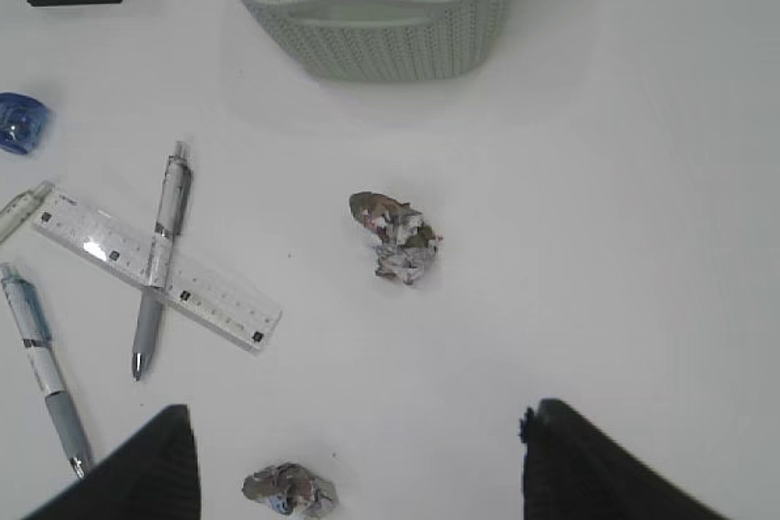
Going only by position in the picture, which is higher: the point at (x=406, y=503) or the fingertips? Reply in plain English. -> The fingertips are higher in the picture.
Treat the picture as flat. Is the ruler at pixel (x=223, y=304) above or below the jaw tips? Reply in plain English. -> In the picture, the ruler at pixel (x=223, y=304) is above the jaw tips.
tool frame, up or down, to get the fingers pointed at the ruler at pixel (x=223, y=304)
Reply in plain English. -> Shift down.
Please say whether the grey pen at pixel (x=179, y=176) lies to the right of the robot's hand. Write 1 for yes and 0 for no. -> 0
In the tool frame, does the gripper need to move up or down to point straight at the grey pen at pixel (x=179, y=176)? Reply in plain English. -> The gripper should go down.
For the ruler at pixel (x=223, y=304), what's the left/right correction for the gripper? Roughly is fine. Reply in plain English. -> Estimate: 0.07 m left.
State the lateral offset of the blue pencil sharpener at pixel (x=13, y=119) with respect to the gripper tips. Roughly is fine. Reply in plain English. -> 0.22 m left or so.
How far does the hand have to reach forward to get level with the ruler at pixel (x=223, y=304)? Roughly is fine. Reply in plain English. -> 0.24 m more.
